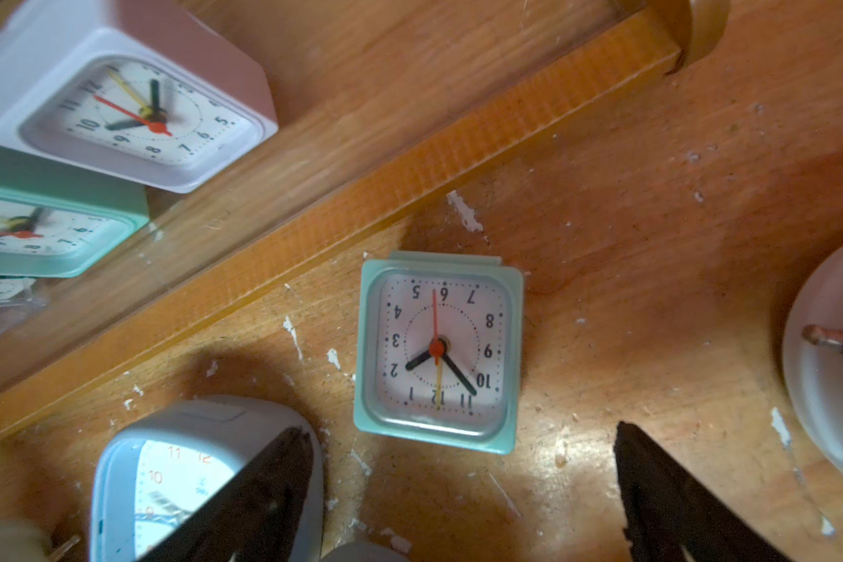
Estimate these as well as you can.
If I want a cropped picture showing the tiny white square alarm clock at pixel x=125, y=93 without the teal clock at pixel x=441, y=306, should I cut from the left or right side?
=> right
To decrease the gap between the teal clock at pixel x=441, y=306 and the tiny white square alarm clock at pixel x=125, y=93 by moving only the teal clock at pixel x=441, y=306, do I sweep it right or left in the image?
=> left
